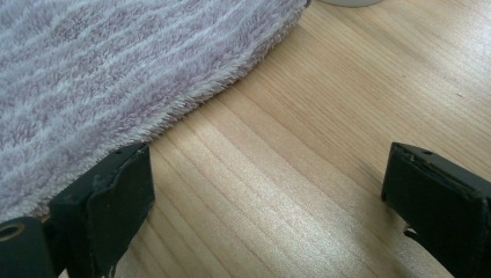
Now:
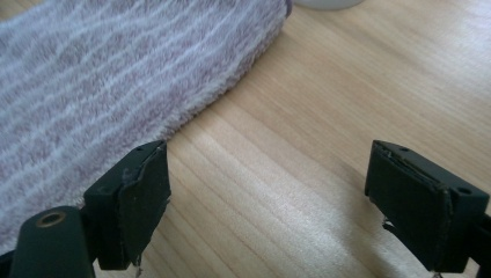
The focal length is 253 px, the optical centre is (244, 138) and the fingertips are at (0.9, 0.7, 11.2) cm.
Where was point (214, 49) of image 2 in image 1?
[227, 34]
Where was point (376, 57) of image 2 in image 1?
[396, 58]
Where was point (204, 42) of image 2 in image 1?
[215, 26]
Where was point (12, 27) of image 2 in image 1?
out of view
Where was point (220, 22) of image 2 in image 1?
[234, 7]
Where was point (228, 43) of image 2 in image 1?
[242, 29]
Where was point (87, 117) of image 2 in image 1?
[81, 97]
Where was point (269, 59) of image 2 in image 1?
[283, 52]
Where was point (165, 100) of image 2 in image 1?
[169, 84]
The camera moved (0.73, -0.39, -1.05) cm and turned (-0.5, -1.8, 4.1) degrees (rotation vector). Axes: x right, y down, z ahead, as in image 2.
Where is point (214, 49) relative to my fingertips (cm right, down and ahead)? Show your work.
Same point in image 1: (227, 34)
Lens distortion: small
With the camera's turn undone = (227, 34) rotated by (0.5, 1.8, -4.1) degrees = (227, 33)
Parallax in y = 33 − 49 = -16 px
Pixels from centre = 33 − 138 = -105 px
Depth = (focal length × move down − pixels from centre × move ahead) / parallax = (253 × (-0.39) − (-105) × (-1.05)) / (-16) = (-98.67 − 110.25) / (-16) = -208.92 / (-16) = 13.1 cm
Right of the camera = (x − centre x) × depth / focal length = (214 − 244) × 13.1 / 253 = -1.6 cm
Down from the camera = (y − centre y) × depth / focal length = (49 − 138) × 13.1 / 253 = -4.6 cm
Offset = (right, down, depth) − fingertips = (-1.6, -4.6, 13.1) − (0.9, 0.7, 11.2) = (-2.5, -5.3, 1.9) cm
Is that point where the fingertips would close? no
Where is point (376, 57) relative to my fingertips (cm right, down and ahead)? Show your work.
Same point in image 1: (396, 58)
Lens distortion: small
With the camera's turn undone = (396, 58) rotated by (0.5, 1.8, -4.1) degrees = (401, 43)
Parallax in x = 401 − 376 = 25 px
Pixels from centre = 401 − 244 = 157 px
Depth = (focal length × move right − pixels from centre × move ahead) / parallax = (253 × 0.73 − 157 × (-1.05)) / 25 = (184.69 − (-164.85)) / 25 = 349.54 / 25 = 14.0 cm
Right of the camera ≈ 7.4 cm
Down from the camera ≈ -4.6 cm
Offset = (right, down, depth) − fingertips = (7.4, -4.6, 14.0) − (0.9, 0.7, 11.2) = (6.5, -5.3, 2.8) cm
Is that point where the fingertips would close? no
